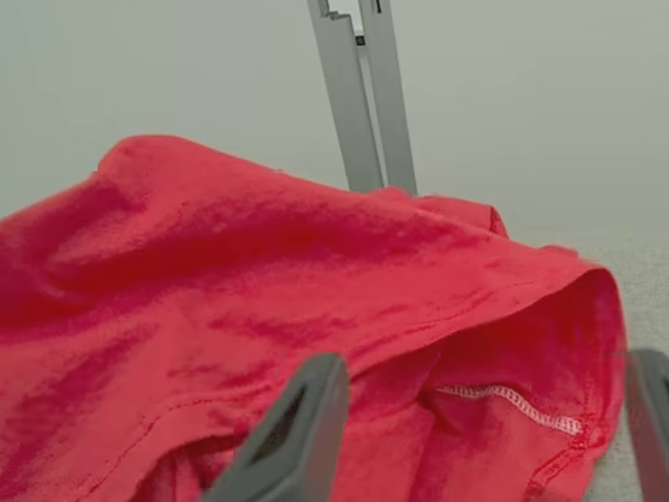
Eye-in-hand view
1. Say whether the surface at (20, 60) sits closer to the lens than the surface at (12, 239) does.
no
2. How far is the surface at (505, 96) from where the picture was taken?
It's about 69.4 cm away.
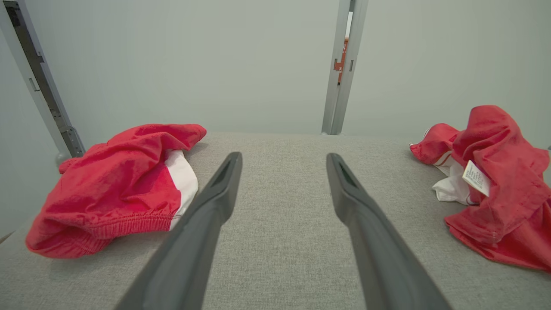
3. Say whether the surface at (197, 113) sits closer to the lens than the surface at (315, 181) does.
no
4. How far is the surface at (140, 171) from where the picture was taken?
It's about 25.3 cm away.
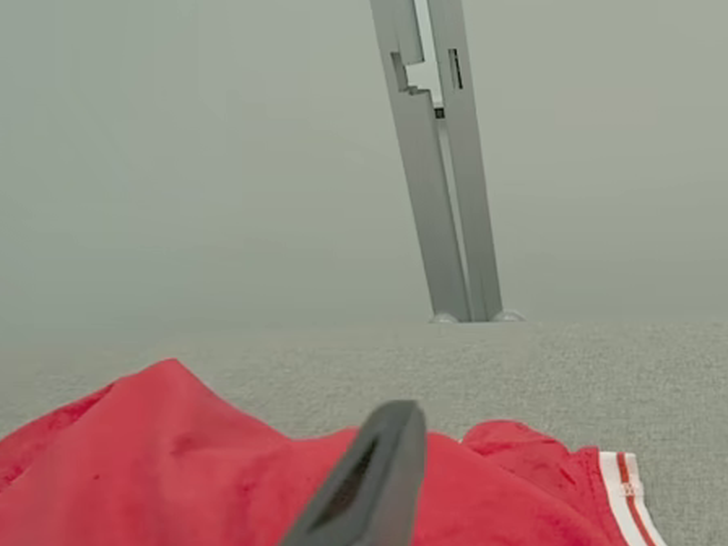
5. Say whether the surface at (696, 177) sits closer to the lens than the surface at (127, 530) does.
no
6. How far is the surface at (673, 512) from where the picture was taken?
It's about 29.7 cm away.
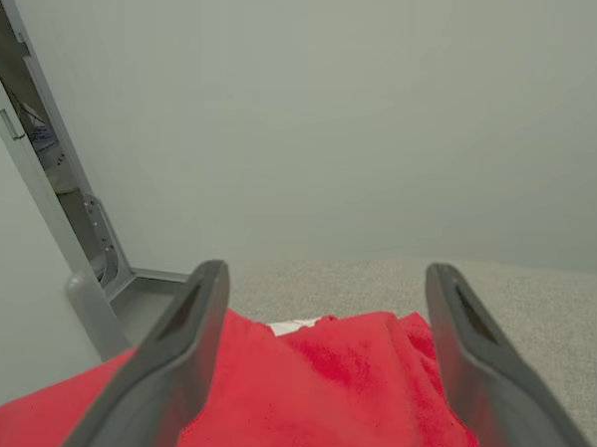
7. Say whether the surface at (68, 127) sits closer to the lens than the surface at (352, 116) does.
no
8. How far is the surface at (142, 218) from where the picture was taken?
It's about 85.3 cm away.
